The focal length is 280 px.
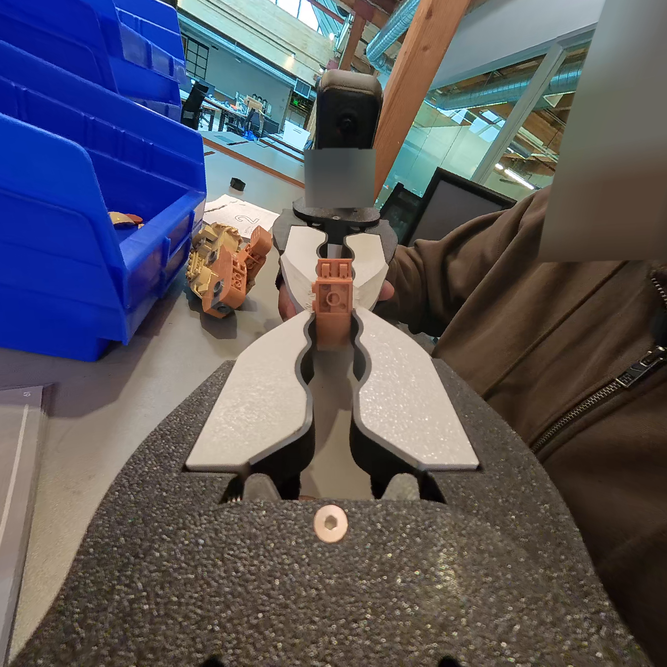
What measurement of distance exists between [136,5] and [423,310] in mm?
561

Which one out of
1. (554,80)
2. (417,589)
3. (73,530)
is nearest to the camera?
(417,589)

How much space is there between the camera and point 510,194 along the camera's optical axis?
360.5cm

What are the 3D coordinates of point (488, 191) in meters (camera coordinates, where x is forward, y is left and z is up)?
(0.794, -0.440, 0.404)

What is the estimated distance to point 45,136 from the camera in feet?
0.339

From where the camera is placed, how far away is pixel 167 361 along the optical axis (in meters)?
0.205

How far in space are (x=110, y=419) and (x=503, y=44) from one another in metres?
4.494

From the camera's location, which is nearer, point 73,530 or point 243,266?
point 73,530

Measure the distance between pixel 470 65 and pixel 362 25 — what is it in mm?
2285

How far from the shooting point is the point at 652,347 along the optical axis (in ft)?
0.632

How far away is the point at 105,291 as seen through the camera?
0.145 metres

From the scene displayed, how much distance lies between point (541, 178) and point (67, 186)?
5318mm

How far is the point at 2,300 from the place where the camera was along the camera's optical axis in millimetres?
142

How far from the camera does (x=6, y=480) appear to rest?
119 mm

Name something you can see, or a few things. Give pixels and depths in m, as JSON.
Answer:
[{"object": "tabletop", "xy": [144, 379], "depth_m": 0.186}, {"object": "brick model", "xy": [220, 274], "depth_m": 0.251}]

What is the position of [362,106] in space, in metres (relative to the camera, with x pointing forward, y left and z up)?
(0.188, -0.019, 0.153)

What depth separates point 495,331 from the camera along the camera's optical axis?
12.17 inches

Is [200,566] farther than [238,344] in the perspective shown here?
No
